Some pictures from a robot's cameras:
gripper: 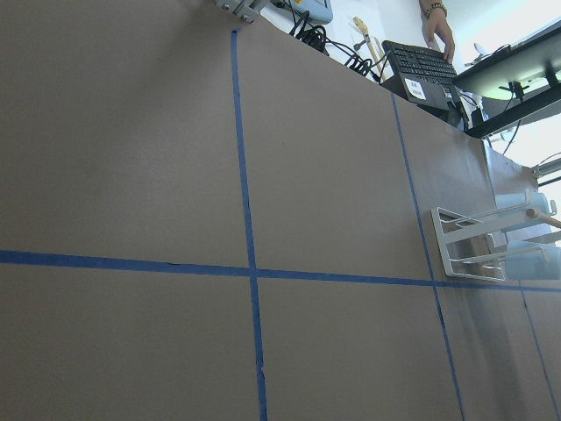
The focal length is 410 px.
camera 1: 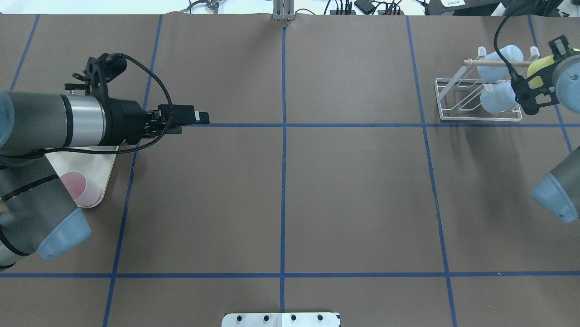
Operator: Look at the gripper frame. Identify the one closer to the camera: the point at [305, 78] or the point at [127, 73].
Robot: The point at [127, 73].
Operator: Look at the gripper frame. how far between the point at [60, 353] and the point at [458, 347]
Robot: 62 centimetres.
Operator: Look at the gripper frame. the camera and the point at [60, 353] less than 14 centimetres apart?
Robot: No.
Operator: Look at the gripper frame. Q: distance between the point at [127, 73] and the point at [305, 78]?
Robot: 31 centimetres.
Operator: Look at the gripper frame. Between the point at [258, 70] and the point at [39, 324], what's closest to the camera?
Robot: The point at [39, 324].
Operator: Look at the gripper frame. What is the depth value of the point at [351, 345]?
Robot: 53 centimetres.
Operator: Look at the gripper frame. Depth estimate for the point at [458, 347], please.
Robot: 70 centimetres.
